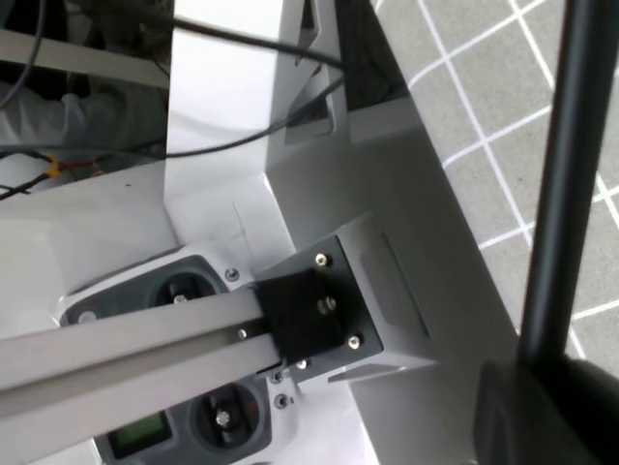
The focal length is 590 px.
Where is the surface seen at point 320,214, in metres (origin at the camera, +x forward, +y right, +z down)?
(0.527, 0.019, -0.032)

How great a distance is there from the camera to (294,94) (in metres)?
0.475

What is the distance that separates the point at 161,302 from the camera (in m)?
0.448

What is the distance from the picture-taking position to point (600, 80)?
0.083 metres

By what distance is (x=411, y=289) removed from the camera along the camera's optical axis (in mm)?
541

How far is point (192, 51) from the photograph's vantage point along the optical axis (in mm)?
457

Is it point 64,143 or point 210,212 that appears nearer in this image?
point 210,212

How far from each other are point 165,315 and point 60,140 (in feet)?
3.180

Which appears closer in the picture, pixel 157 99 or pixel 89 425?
pixel 89 425

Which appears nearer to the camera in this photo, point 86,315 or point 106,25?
point 86,315

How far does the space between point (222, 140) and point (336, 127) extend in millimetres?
116

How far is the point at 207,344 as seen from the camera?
0.276 meters

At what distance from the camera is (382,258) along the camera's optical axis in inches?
20.03

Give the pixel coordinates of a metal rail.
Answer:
(127, 339)

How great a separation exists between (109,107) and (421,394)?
955 millimetres

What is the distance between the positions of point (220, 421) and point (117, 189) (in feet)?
0.900

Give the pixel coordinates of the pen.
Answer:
(561, 173)

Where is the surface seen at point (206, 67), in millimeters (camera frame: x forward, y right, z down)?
(460, -73, -142)

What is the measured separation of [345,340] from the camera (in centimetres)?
34.4
